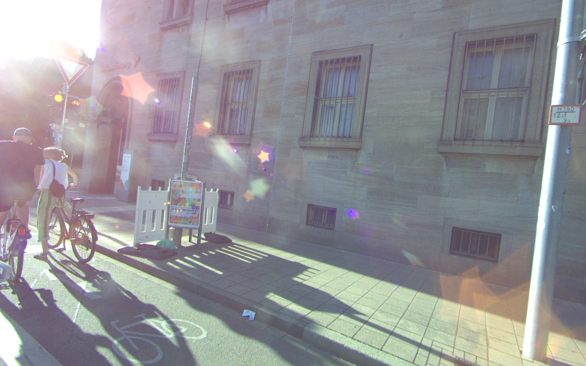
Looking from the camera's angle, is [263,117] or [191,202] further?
[263,117]

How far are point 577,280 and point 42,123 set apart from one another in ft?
153

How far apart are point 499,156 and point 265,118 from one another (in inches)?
226

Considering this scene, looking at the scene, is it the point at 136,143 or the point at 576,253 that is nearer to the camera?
the point at 576,253

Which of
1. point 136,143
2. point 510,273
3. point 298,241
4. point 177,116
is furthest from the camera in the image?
point 136,143

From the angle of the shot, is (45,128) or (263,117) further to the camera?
(45,128)

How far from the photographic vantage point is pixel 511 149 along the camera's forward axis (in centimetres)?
555

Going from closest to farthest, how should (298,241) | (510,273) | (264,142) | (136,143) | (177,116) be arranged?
(510,273) < (298,241) < (264,142) < (177,116) < (136,143)

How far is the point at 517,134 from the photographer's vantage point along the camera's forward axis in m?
5.82

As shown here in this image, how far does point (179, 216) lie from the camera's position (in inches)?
227

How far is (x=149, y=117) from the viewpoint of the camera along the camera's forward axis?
1153 cm

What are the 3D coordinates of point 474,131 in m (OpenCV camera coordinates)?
(3.72, -1.18, 6.22)

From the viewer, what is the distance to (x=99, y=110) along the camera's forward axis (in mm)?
13613

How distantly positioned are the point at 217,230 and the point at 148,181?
207 inches

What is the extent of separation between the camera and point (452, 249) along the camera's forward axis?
20.2ft

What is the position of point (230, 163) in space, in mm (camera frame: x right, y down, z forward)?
(-1972, -835, 9254)

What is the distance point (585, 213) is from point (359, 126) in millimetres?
4334

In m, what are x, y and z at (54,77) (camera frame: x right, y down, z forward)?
(-27.83, -12.64, 34.89)

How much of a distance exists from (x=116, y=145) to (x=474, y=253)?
1527 cm

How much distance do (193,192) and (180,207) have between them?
0.38 m

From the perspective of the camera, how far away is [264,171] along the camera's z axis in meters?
8.57

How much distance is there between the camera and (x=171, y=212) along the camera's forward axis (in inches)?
227

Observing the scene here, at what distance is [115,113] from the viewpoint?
14.3 meters
